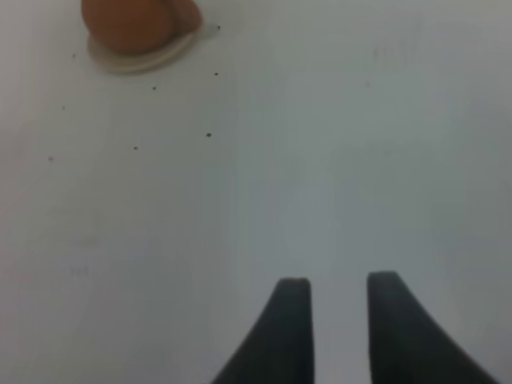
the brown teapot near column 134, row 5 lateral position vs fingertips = Left by 14 cm.
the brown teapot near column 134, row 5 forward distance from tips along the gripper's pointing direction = 42 cm.
